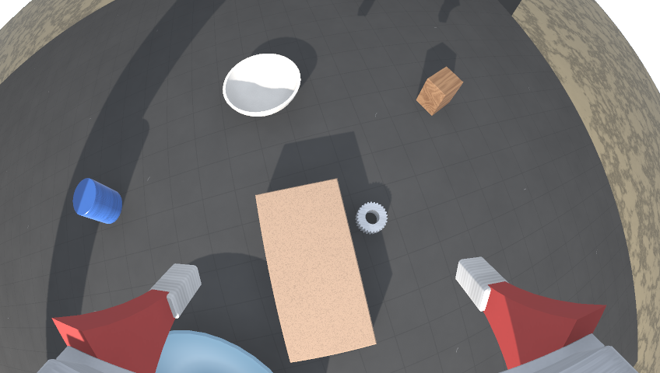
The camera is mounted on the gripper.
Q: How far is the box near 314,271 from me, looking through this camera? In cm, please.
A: 21.2 cm
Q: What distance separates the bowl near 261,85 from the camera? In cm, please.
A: 29.7 cm
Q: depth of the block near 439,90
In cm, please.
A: 26.0 cm
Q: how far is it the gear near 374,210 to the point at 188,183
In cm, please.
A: 19.2 cm
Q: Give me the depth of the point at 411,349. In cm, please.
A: 22.3 cm
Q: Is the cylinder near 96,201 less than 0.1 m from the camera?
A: no
